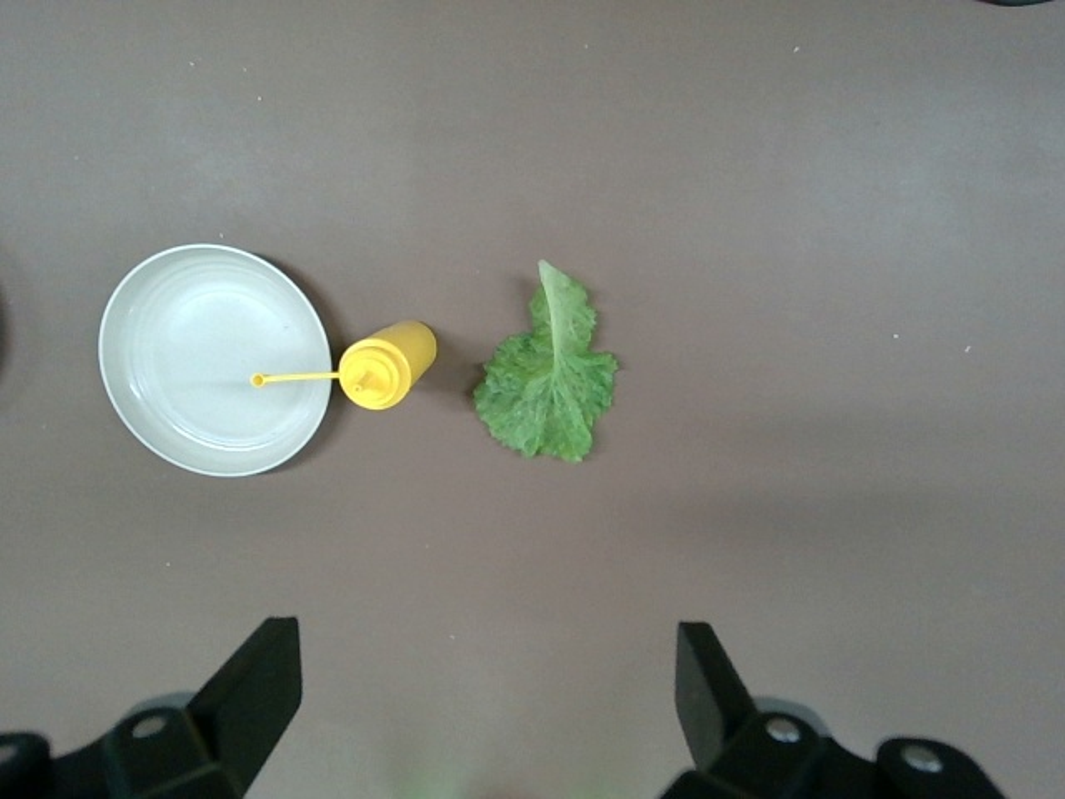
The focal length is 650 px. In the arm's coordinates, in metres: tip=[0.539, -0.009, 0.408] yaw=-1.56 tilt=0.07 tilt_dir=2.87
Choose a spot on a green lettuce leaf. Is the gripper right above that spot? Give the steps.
Green lettuce leaf: at (541, 398)
Spot straight below the gripper: (528, 388)
Offset right in the picture: about 0.012 m
Offset up in the picture: about -0.009 m
Picture right, in the arm's axes = (cos(yaw), sin(yaw)) = (cos(-1.56), sin(-1.56)) = (0.011, -1.000)
Picture up, in the arm's axes = (-sin(yaw), cos(yaw)) = (1.000, 0.011)
Move = offset right * picture right + offset up * picture up = 0.012 * (0.011, -1.000) + (-0.009) * (1.000, 0.011) = (-0.009, -0.012) m
Target = tip + move = (0.539, -0.009) + (-0.009, -0.012) = (0.530, -0.021) m
Distance to move = sqrt((-0.009)^2 + (-0.012)^2) = 0.015 m
Lined up (within 0.02 m)? 0.015 < 0.02, so yes
